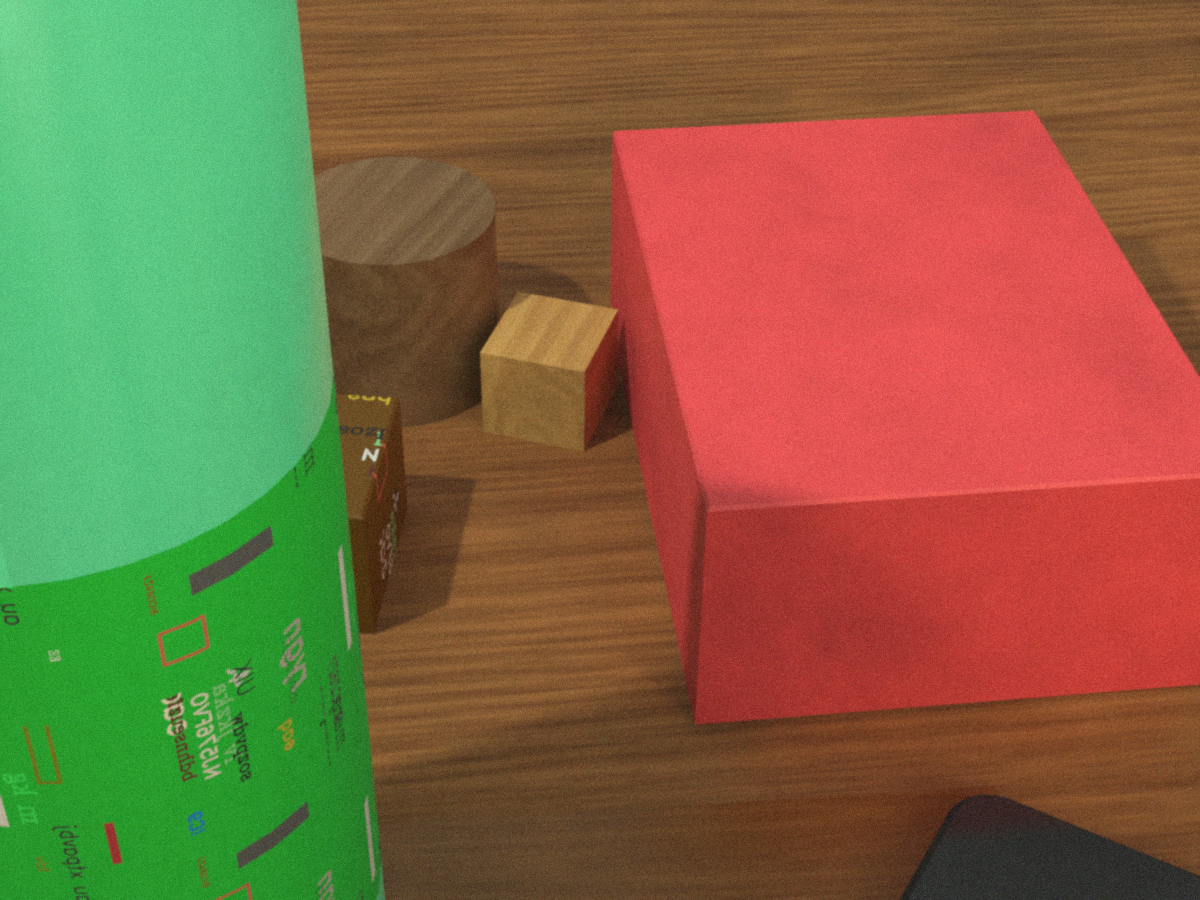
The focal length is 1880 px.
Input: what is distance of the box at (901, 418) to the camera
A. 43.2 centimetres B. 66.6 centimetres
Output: A
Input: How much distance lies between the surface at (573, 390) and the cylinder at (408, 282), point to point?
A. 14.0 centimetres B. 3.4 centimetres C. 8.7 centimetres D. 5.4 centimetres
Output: D
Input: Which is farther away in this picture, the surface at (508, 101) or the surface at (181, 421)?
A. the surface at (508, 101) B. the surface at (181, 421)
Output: A
